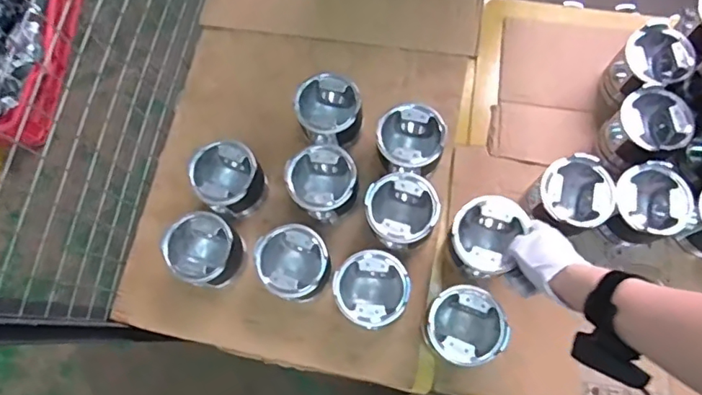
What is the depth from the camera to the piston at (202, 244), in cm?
75.4
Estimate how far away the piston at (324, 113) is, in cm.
80.0
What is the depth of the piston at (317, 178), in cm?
76.4
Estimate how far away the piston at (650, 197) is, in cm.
73.7
